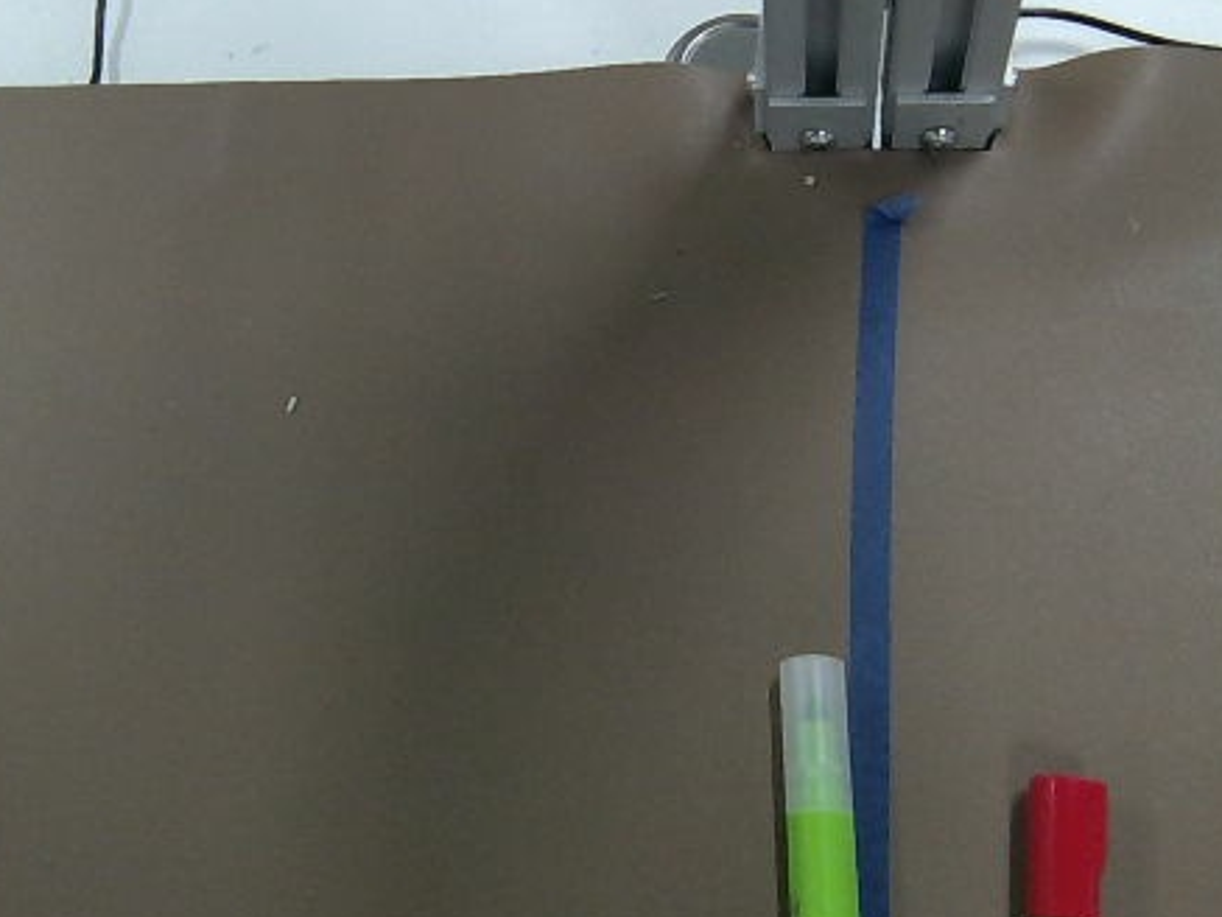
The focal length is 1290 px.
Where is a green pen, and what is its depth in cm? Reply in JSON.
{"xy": [815, 719], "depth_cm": 30.3}
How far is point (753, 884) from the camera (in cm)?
30.0
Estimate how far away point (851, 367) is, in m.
0.345
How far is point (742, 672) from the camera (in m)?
0.319
